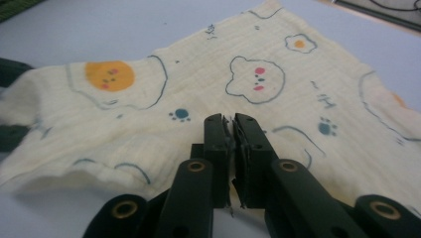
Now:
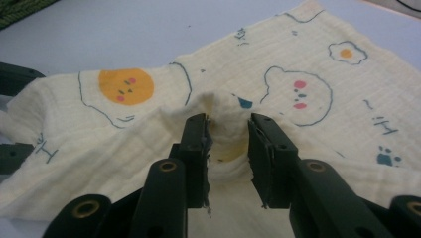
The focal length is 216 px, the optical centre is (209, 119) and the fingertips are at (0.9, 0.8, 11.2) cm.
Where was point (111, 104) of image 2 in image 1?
[97, 90]
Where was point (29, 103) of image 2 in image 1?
[23, 91]
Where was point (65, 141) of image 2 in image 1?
[57, 121]
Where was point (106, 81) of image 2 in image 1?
[92, 72]
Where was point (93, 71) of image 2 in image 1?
[80, 63]
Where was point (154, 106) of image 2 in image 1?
[135, 92]
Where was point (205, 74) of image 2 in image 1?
[179, 65]
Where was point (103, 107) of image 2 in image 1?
[90, 93]
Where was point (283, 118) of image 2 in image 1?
[244, 98]
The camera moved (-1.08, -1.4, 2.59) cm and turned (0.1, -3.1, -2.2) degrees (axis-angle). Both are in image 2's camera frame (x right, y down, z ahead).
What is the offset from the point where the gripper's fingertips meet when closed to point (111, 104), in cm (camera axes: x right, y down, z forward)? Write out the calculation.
Match in image 1: (97, 90)
Lens distortion: small
Corrected for the turn = (97, 90) rotated by (-0.1, 3.1, 2.2) degrees = (113, 87)
Shift in y = 87 - 104 = -17 px
Pixels from centre = 87 - 119 = -32 px
Depth = (focal length · move down - pixels from centre · move ahead) / shift = (216 · (-1.4) - (-32) · 2.59) / (-17) = (-302.4 - (-82.88)) / (-17) = -219.52 / (-17) = 12.9 cm
Right of the camera = (x - centre x) · depth / focal length = (111 - 209) · 12.9 / 216 = -5.9 cm
Down from the camera = (y - centre y) · depth / focal length = (104 - 119) · 12.9 / 216 = -0.9 cm
Offset = (right, down, depth) - fingertips = (-5.9, -0.9, 12.9) - (0.9, 0.8, 11.2) = (-6.8, -1.7, 1.7) cm
Between the fingers? no
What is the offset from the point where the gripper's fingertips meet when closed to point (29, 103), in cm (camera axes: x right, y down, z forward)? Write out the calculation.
Match in image 1: (23, 91)
Lens distortion: small
Corrected for the turn = (23, 91) rotated by (-0.1, 3.1, 2.2) degrees = (44, 86)
Shift in y = 86 - 103 = -17 px
Pixels from centre = 86 - 119 = -33 px
Depth = (focal length · move down - pixels from centre · move ahead) / shift = (216 · (-1.4) - (-33) · 2.59) / (-17) = (-302.4 - (-85.47)) / (-17) = -216.93 / (-17) = 12.8 cm
Right of the camera = (x - centre x) · depth / focal length = (29 - 209) · 12.8 / 216 = -10.7 cm
Down from the camera = (y - centre y) · depth / focal length = (103 - 119) · 12.8 / 216 = -0.9 cm
Offset = (right, down, depth) - fingertips = (-10.7, -0.9, 12.8) - (0.9, 0.8, 11.2) = (-11.6, -1.7, 1.6) cm
Between the fingers? no
